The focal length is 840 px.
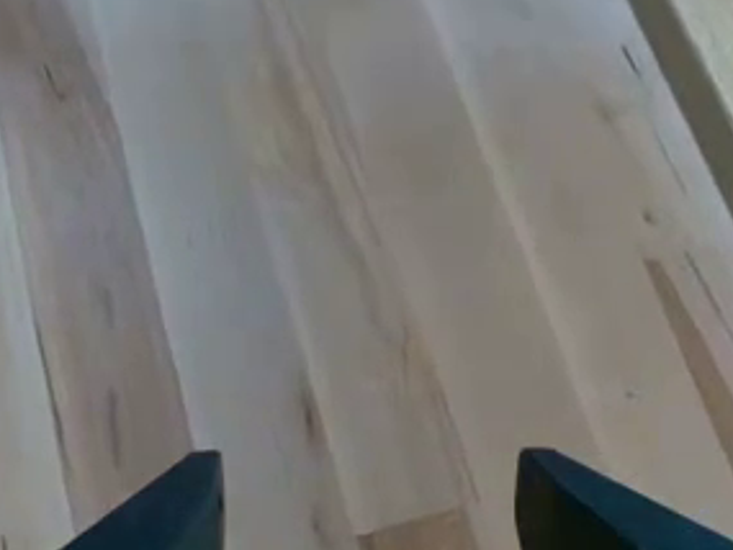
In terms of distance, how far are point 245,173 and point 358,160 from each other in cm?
4.4

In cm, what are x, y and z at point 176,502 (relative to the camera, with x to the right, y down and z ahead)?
(-2.0, 2.4, 8.5)

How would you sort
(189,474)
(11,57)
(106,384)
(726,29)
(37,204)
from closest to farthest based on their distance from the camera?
1. (189,474)
2. (726,29)
3. (106,384)
4. (37,204)
5. (11,57)

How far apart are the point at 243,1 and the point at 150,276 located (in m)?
0.13

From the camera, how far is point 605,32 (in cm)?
36.7

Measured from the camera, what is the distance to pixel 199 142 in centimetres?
32.0

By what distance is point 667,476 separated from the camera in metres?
0.29

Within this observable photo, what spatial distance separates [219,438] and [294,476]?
0.03 m

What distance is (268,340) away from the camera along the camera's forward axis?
292mm

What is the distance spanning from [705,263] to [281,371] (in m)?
0.17

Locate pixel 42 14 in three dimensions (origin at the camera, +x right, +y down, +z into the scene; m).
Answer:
(-0.130, -0.104, 0.333)

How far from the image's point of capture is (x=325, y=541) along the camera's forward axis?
0.876 feet

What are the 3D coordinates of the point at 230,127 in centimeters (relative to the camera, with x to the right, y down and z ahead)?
(-5.3, -5.6, 32.4)

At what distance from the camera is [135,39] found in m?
0.33

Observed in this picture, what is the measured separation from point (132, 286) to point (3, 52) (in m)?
0.11

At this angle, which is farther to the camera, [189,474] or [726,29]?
[726,29]

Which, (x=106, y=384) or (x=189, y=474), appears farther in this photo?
(x=106, y=384)

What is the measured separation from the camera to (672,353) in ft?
1.02

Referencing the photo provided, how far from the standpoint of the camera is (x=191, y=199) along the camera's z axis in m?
0.31

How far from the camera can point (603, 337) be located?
0.31 metres

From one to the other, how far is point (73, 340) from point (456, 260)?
141mm

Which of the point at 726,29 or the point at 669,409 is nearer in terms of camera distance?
the point at 726,29

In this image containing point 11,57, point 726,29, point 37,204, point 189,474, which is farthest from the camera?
point 11,57
